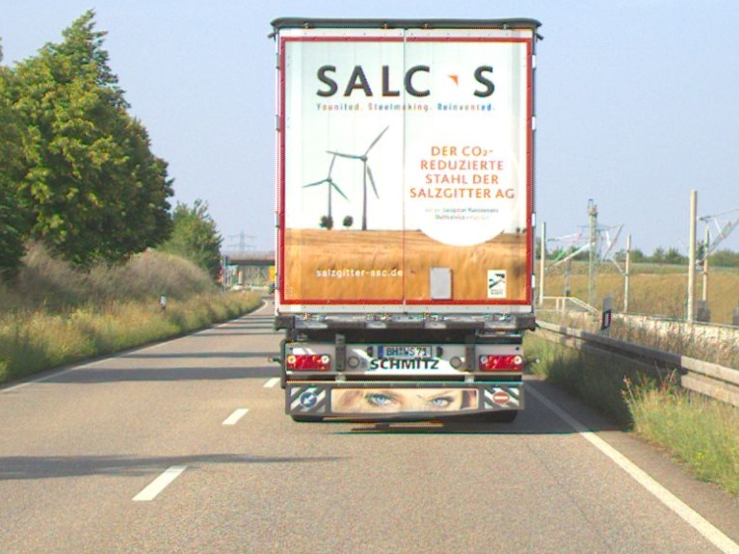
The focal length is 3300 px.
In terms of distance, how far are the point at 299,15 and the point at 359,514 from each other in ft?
34.3

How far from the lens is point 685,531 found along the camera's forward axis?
20.3 metres

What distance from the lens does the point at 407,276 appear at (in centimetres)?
3151

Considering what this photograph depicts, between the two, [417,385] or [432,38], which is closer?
[432,38]

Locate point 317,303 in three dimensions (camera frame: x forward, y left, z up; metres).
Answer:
(31.30, 0.49, -0.25)

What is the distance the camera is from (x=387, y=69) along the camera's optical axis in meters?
31.3

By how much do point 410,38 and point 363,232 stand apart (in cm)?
192

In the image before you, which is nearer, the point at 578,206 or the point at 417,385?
the point at 578,206

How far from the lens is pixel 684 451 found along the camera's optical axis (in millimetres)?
29419

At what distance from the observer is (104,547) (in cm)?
1892

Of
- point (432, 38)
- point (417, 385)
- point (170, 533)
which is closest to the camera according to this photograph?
point (170, 533)

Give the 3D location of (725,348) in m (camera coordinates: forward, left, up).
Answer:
(33.82, -3.66, -0.72)

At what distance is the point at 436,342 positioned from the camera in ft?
114

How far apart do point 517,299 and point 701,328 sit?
6.43 meters

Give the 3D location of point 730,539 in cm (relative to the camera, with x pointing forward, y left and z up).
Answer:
(1962, -215, -155)

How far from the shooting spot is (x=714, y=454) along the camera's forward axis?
27.1 metres

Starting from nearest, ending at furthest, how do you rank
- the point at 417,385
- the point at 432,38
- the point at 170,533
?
the point at 170,533 < the point at 432,38 < the point at 417,385

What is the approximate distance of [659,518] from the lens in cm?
2122

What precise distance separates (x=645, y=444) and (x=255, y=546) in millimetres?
11655

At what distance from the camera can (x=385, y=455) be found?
28.4 metres

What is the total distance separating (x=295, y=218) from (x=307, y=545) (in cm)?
1215

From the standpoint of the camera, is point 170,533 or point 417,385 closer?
point 170,533

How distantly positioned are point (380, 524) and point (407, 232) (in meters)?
10.7
